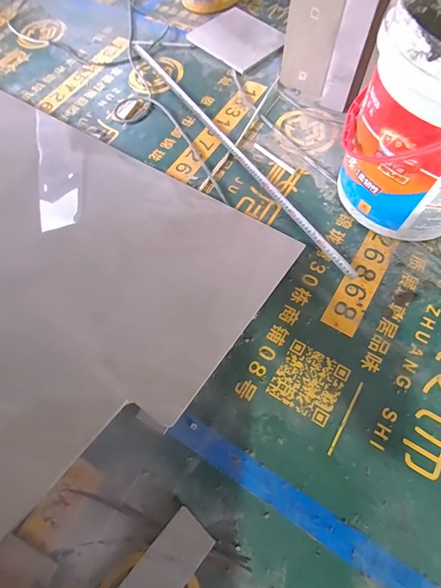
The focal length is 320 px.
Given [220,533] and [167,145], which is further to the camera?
[167,145]

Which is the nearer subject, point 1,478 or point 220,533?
point 1,478

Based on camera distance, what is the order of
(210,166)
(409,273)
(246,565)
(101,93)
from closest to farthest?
(246,565) → (409,273) → (210,166) → (101,93)

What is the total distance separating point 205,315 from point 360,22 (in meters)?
0.738

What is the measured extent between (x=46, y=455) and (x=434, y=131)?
2.248 ft

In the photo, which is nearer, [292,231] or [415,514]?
[415,514]

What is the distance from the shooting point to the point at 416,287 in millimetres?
646

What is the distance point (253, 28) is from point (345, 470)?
1.248 m

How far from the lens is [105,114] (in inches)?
35.70

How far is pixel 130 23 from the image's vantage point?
109.5cm

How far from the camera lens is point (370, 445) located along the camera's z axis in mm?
540

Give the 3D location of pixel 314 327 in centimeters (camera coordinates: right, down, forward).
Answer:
(18.1, 6.5, 62.6)

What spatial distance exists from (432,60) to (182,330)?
49.7 cm

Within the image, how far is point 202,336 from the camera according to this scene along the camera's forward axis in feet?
1.656

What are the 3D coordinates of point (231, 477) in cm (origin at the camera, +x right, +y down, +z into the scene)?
(1.8, 30.0, 52.9)

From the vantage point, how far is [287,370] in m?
0.595

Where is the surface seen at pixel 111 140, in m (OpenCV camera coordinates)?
(-0.291, -0.410, 0.865)

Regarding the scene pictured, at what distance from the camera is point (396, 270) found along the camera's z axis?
0.663 metres

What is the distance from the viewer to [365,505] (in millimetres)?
506

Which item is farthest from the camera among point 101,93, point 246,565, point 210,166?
point 101,93

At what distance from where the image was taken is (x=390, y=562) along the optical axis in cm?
47.4

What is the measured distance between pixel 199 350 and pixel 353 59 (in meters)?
0.780

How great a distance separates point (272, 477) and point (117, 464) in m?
0.255
